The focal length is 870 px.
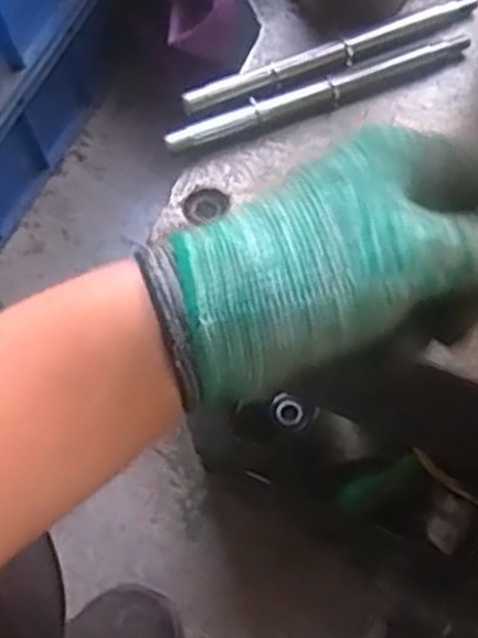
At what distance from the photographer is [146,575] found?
77.7cm

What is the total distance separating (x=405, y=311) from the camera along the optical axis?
28.4 centimetres

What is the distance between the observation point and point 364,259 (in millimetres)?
271

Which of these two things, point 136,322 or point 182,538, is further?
point 182,538

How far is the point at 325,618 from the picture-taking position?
29.83 inches

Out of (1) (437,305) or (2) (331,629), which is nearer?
(1) (437,305)

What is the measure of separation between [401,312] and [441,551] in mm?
538

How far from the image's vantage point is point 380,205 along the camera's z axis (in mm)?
279

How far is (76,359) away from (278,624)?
551 millimetres

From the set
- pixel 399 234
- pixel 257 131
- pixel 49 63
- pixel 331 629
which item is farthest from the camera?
pixel 49 63

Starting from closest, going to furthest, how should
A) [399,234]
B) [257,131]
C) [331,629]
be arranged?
1. [399,234]
2. [257,131]
3. [331,629]

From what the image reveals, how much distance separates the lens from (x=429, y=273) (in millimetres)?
278

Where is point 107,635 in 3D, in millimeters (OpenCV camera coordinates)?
(-109, 265, 737)

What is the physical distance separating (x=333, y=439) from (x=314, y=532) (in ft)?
0.30

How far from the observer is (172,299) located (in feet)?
0.91

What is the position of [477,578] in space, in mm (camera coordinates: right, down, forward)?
(206, 225, 746)

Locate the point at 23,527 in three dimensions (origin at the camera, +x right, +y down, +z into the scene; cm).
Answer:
(-7.1, 6.9, 29.4)

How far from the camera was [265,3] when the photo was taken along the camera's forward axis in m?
0.46

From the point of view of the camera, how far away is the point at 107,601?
75.9 cm

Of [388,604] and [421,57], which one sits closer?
[421,57]

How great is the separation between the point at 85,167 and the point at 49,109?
0.09 m

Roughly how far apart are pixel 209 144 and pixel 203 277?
164 millimetres
